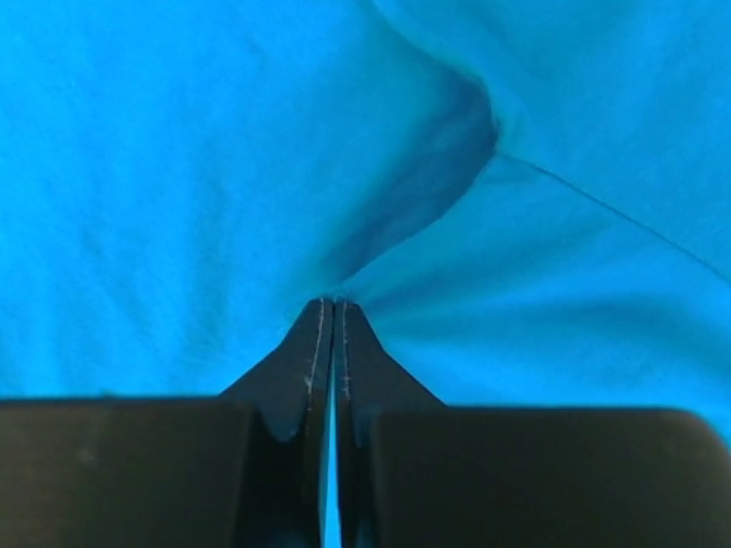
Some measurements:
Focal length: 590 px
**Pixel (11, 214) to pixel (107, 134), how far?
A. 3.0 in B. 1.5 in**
B

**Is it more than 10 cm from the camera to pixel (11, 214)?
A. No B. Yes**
B

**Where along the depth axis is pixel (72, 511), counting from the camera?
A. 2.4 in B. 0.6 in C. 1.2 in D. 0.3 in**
C

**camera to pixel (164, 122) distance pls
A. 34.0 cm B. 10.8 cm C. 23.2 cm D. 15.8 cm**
D

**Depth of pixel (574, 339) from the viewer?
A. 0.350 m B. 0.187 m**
B

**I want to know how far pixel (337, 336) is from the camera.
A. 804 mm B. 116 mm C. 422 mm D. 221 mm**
B

